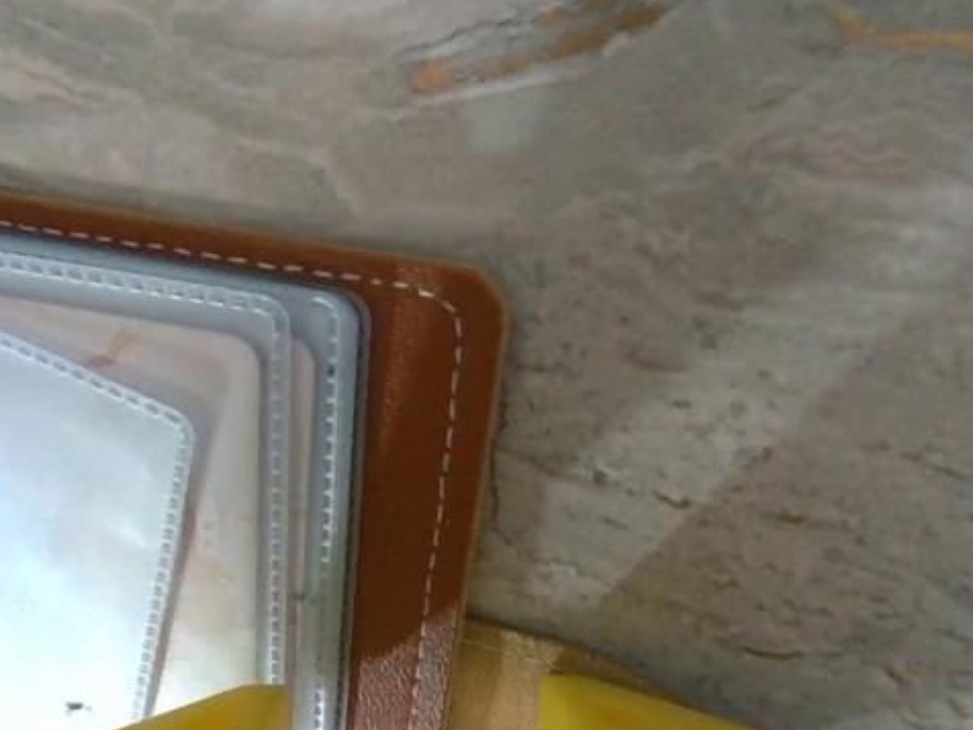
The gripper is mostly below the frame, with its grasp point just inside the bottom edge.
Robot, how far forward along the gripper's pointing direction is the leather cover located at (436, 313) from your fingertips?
0.2 in.
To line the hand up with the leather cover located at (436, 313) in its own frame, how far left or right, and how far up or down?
Right: 0.1 in, up: 1.9 in.
